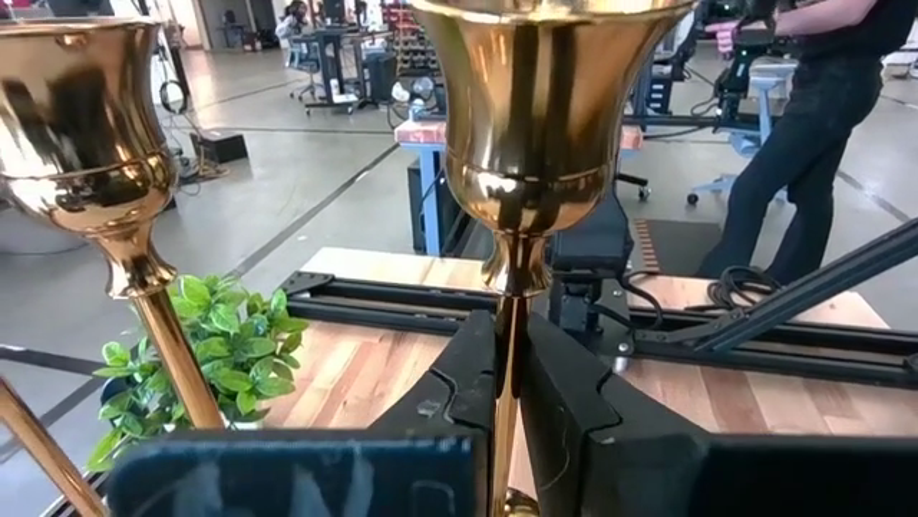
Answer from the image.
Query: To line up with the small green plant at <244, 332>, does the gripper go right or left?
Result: left
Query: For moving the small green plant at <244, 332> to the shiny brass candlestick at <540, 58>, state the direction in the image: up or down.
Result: up
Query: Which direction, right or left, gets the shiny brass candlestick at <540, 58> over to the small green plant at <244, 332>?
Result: left
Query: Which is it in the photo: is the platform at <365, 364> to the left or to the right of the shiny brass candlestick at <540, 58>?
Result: left
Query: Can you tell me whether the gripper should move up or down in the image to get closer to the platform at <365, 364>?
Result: down
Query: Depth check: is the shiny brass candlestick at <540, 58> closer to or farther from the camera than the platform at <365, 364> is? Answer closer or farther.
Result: closer
